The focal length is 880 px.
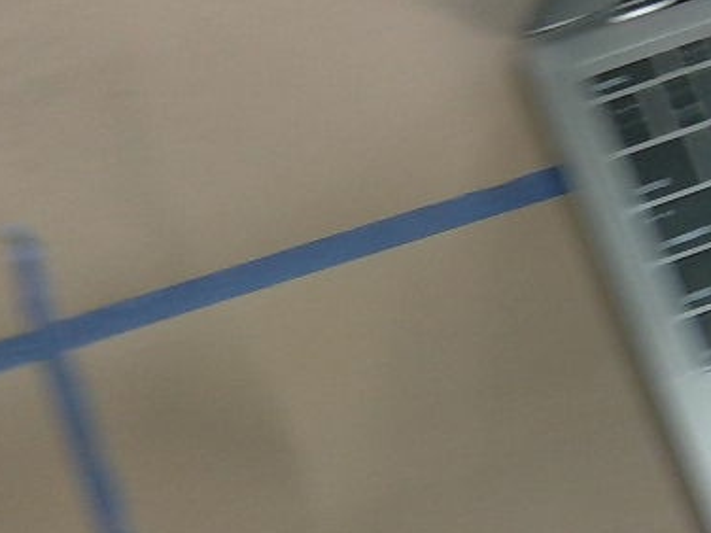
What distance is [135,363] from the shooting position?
0.287 m

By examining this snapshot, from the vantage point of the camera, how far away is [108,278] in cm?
29.1

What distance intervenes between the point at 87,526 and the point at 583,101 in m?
0.208

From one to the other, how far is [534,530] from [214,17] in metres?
0.196

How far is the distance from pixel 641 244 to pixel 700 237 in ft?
0.063

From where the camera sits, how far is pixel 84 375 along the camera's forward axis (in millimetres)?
288

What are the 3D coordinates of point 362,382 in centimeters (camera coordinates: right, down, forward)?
(0.2, 3.7, 28.2)

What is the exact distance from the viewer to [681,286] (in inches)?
10.83

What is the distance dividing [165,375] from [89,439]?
0.031m

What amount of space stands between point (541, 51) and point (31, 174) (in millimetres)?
170

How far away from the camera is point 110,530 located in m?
0.281

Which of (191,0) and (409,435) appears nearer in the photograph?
(409,435)

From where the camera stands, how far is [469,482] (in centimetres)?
27.6

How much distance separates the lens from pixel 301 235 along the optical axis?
28.9cm

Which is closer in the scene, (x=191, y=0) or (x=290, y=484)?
(x=290, y=484)

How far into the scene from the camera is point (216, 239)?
29.0 centimetres

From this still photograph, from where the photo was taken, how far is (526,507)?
27.3 cm

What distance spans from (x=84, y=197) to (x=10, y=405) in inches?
2.75

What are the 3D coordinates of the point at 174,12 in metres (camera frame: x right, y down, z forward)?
(-0.059, -0.083, 0.300)

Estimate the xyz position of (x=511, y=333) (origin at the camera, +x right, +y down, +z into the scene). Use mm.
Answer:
(50, 22, 281)
